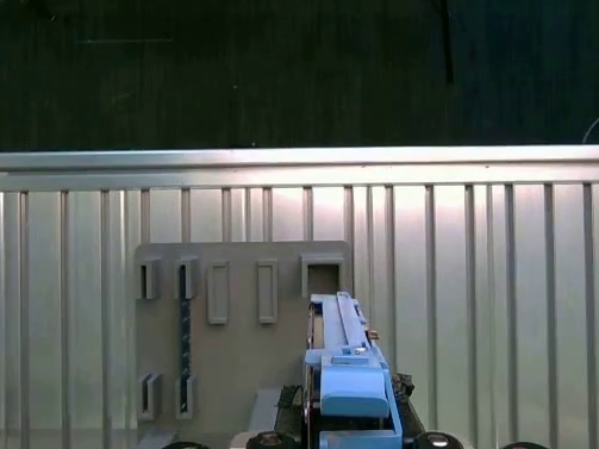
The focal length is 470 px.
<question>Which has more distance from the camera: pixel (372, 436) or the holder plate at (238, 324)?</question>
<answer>The farther one is the holder plate at (238, 324).</answer>
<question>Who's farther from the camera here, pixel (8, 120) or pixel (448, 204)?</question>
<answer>That's pixel (8, 120).</answer>
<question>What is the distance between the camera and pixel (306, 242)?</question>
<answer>Estimated at 45.5 centimeters.</answer>
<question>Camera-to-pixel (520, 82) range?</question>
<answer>126.8 centimeters.</answer>
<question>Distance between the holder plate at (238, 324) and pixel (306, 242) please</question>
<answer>It's about 10.1 centimeters.</answer>
